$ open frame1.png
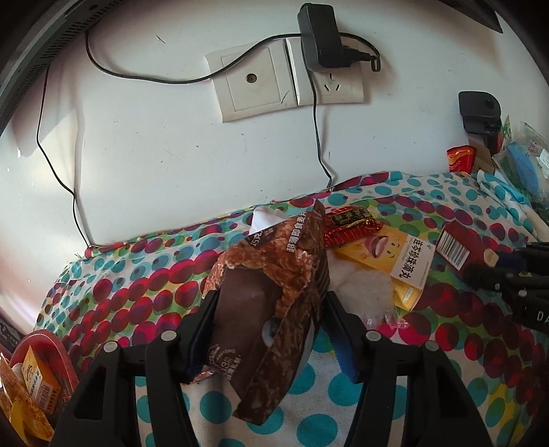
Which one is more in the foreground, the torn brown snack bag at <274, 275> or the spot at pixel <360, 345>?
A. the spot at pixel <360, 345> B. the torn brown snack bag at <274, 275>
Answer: A. the spot at pixel <360, 345>
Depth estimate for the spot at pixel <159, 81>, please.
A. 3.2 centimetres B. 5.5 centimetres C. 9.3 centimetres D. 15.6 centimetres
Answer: D. 15.6 centimetres
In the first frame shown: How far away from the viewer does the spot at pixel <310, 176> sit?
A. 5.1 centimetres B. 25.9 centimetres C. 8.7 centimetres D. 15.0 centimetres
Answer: B. 25.9 centimetres
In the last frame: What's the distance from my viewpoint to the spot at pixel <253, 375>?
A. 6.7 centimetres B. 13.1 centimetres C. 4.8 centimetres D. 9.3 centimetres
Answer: A. 6.7 centimetres
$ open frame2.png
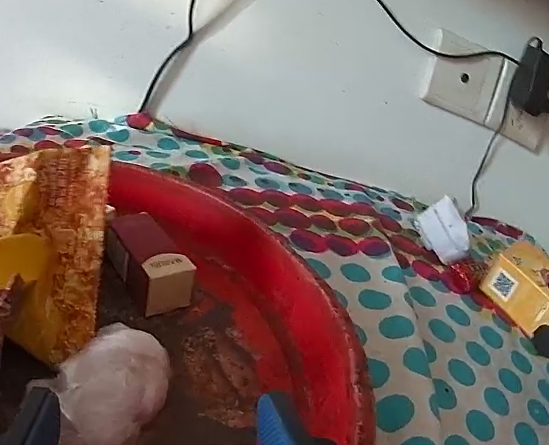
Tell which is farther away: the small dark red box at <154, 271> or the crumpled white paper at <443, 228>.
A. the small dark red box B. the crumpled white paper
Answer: B. the crumpled white paper
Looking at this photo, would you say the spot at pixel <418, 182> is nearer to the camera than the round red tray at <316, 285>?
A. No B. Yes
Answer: A. No
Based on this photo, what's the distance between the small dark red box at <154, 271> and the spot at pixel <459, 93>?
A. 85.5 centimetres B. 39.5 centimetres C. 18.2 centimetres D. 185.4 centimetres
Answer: B. 39.5 centimetres
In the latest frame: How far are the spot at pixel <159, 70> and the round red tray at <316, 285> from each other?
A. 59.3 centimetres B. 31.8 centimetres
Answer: B. 31.8 centimetres
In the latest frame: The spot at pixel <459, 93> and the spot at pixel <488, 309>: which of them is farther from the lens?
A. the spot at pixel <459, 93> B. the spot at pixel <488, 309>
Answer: A. the spot at pixel <459, 93>
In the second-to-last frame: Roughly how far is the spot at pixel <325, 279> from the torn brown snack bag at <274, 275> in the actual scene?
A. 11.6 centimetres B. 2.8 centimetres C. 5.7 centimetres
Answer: B. 2.8 centimetres
